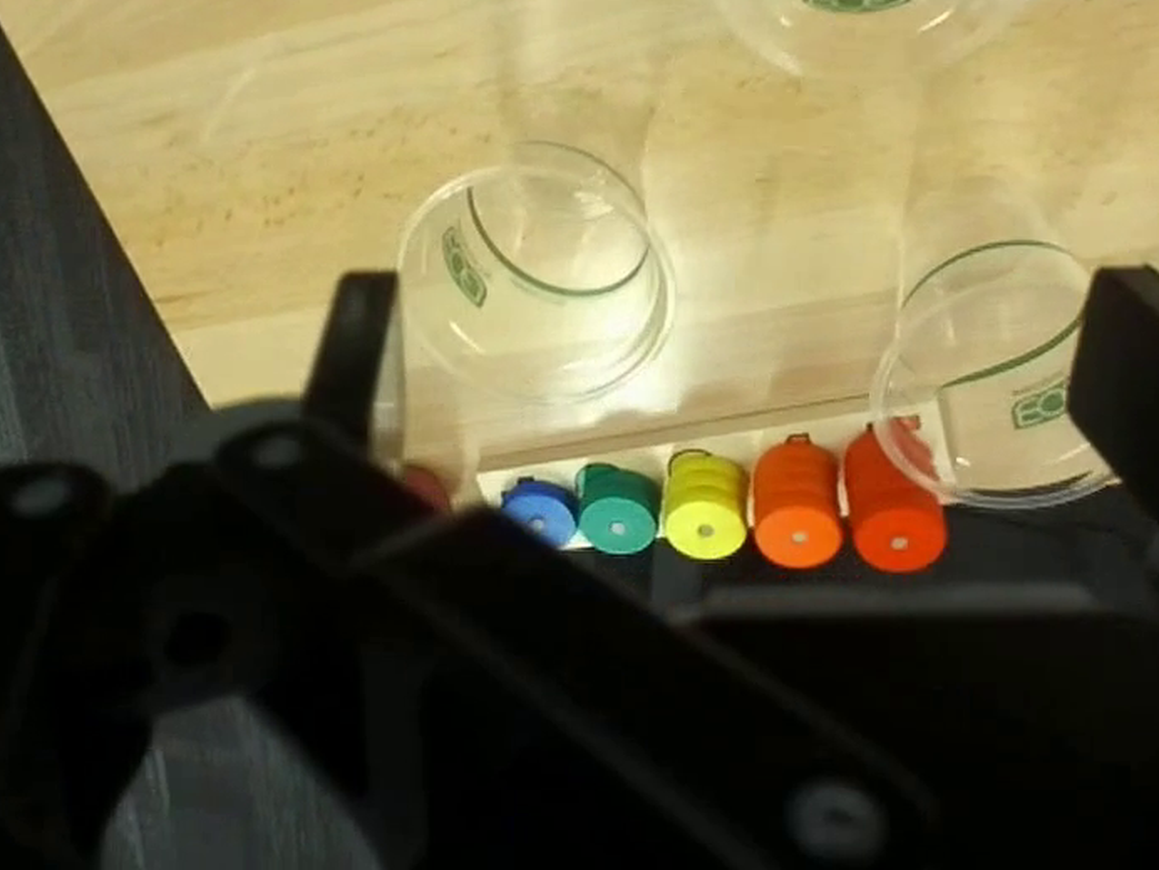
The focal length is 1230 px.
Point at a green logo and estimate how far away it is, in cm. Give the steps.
Position in the image: (469, 280)
Edges: (443, 235), (483, 305)
Size in the image = √((483 − 443)² + (305 − 235)²) = 81 px
True size ≈ 3.7 cm
Depth = focal length × true size ÷ size in the image = 1230 × 3.7 ÷ 81 = 56.2 cm
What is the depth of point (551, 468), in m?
0.60
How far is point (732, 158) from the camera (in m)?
0.49
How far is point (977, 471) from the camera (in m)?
0.54
